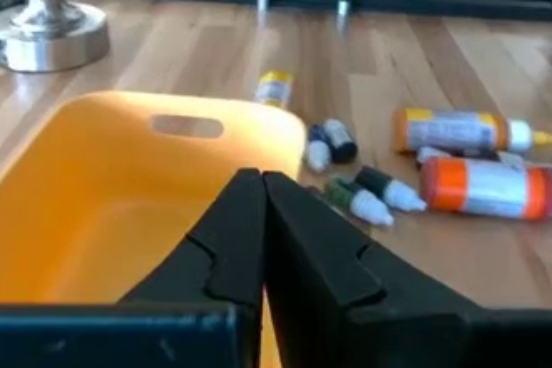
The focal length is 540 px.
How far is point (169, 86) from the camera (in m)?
0.53
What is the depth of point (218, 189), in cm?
35.2
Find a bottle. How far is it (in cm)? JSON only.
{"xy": [452, 131], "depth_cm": 40.2}
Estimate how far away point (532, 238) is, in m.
0.34
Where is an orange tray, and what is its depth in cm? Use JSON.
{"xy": [99, 199], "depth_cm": 35.1}
